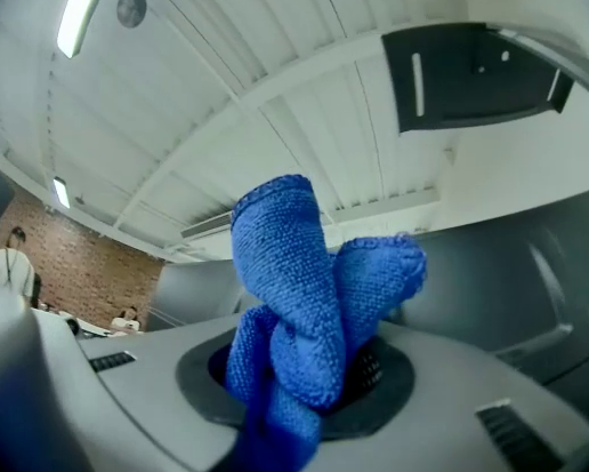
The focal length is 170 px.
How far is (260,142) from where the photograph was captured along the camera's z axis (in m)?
1.30

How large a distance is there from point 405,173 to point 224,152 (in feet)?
5.80

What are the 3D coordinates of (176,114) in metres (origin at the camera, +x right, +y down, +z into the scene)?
(-0.946, -0.930, 1.016)

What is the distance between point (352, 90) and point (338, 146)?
47.8 centimetres

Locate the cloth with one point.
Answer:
(306, 317)

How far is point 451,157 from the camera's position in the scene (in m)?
1.04

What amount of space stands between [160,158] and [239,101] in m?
1.17

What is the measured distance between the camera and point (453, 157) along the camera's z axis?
40.03 inches

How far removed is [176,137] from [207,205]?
1.11 m

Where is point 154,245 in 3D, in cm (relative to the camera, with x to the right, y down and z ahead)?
(-329.8, 27.3, 346.4)

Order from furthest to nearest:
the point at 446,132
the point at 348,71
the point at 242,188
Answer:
the point at 242,188 → the point at 446,132 → the point at 348,71

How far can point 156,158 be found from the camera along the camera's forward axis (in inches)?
55.17

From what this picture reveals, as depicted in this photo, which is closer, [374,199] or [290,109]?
[290,109]

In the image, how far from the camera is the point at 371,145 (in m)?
1.24

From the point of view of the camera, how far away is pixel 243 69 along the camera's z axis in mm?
762

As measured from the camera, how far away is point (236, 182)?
178.3 cm

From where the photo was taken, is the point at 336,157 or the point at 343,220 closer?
the point at 336,157

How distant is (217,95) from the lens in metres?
0.91
